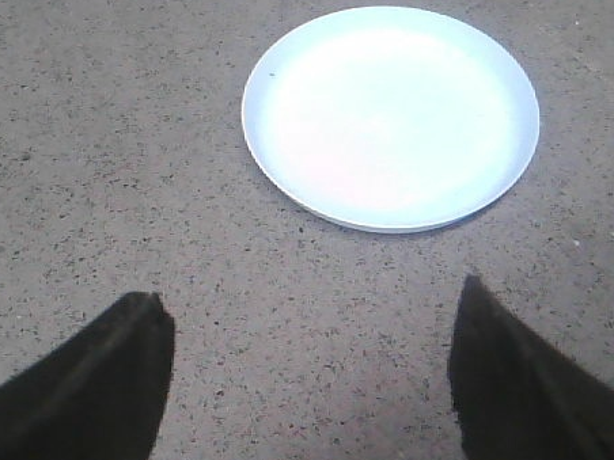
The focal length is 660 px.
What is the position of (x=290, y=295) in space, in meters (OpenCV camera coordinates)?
(-0.009, 0.035, 0.363)

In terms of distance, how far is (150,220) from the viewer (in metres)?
0.392

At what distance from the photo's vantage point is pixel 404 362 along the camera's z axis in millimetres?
341

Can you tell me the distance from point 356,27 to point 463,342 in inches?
14.87

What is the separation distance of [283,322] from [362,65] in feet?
0.634

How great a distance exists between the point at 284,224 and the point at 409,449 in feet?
0.458

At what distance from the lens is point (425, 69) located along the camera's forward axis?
446 mm

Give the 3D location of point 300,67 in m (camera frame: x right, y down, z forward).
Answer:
(-0.004, -0.111, 0.447)

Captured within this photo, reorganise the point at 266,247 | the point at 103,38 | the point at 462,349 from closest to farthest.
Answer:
the point at 462,349 < the point at 266,247 < the point at 103,38

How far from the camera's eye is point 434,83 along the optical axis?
43.8cm

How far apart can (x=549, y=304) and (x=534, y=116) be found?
0.120 m

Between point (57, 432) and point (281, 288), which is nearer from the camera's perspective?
point (57, 432)

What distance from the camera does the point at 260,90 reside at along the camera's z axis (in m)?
0.428

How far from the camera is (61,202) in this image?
40.1cm

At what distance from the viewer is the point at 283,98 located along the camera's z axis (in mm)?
433

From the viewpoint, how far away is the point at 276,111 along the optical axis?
1.396ft

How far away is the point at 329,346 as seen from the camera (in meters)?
0.347

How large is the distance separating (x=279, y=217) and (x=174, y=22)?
0.193 meters

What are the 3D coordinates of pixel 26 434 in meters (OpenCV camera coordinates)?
(-0.030, 0.022, 0.075)

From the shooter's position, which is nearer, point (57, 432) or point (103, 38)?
point (57, 432)

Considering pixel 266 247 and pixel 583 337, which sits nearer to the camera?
pixel 583 337

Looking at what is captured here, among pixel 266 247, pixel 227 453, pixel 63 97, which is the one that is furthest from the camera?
pixel 63 97

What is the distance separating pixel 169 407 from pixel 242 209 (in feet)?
0.391
